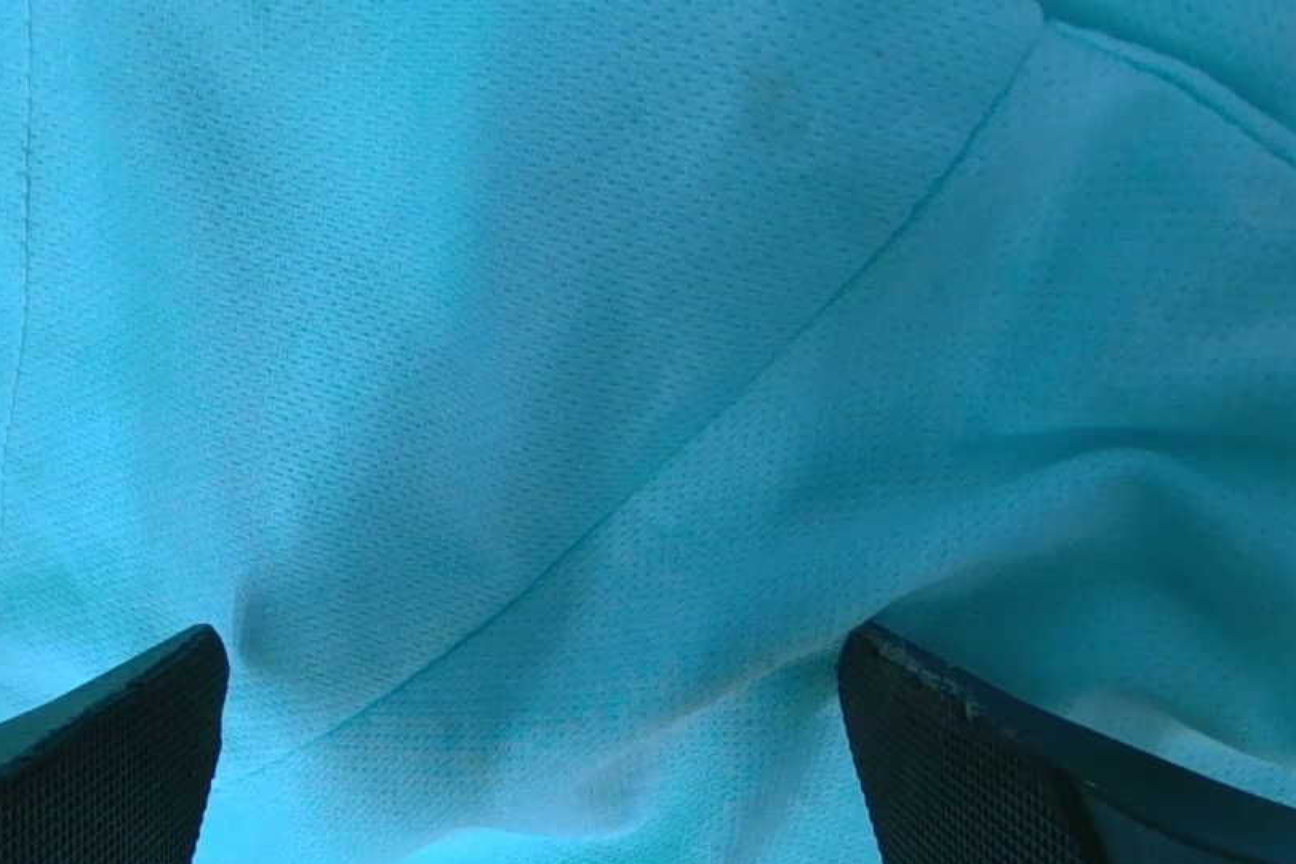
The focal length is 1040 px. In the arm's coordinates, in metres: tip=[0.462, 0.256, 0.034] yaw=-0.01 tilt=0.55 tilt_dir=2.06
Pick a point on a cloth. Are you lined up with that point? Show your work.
Cloth: at (495, 296)
Where the gripper would land: (544, 617)
Gap right in the image: about -0.007 m
Gap up in the image: about 0.046 m
Image right, in the arm's axes = (cos(yaw), sin(yaw)) = (cos(-0.01), sin(-0.01)) = (1.000, -0.010)
Image up, in the arm's axes = (-sin(yaw), cos(yaw)) = (0.010, 1.000)
Move = gap right * image right + gap up * image up = -0.007 * (1.000, -0.010) + 0.046 * (0.010, 1.000) = (-0.007, 0.046) m
Goal = tip + move = (0.462, 0.256) + (-0.007, 0.046) = (0.455, 0.302) m
Distance to move = sqrt((-0.007)^2 + 0.046^2) = 0.047 m
Lined up (within 0.02 m)? 0.047 >= 0.02, so no
